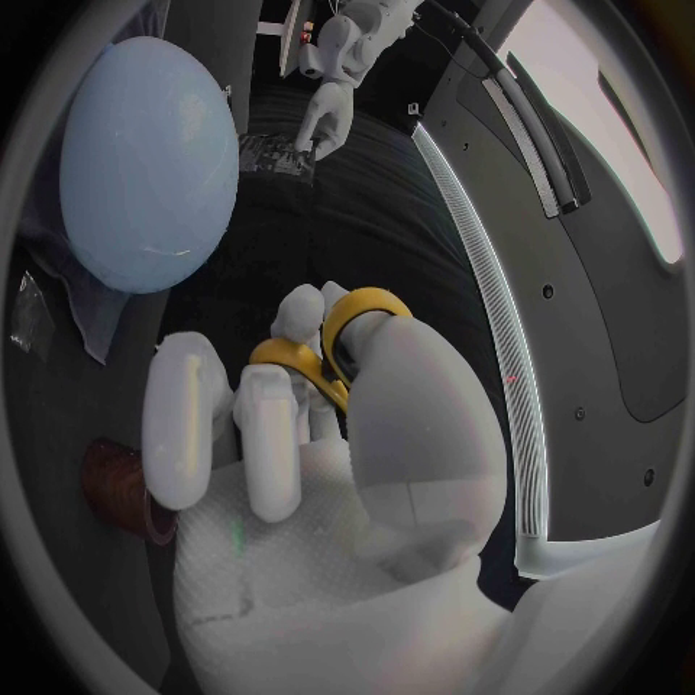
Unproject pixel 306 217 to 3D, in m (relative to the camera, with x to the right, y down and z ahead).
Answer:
(-0.169, -0.497, 0.854)

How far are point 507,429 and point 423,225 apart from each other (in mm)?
1289

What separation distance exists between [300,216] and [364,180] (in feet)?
2.060

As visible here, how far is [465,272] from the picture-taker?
4.252 ft

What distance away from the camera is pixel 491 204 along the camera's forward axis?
1.135 m

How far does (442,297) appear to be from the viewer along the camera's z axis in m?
1.069

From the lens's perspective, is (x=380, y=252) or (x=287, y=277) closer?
(x=287, y=277)

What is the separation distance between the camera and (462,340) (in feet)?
3.381

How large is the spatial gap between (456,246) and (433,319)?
81.7cm

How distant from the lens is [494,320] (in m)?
1.163

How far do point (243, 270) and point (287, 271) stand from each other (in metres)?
0.170

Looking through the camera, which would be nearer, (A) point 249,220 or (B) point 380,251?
(A) point 249,220

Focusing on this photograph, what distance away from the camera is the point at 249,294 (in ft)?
2.131

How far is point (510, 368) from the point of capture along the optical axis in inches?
40.58

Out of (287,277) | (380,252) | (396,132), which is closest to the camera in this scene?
(287,277)

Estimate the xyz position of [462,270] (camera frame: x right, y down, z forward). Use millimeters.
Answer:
(929, -472, 1289)

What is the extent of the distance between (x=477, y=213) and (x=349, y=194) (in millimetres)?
1138

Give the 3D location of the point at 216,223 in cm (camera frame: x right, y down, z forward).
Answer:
(-10.7, -8.4, 13.4)

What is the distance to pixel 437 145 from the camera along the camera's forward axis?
1.632 m

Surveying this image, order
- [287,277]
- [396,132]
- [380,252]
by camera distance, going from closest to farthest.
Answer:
1. [287,277]
2. [380,252]
3. [396,132]

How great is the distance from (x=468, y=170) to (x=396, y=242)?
48.62 inches

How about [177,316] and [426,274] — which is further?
[426,274]

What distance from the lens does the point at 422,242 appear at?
3.808ft
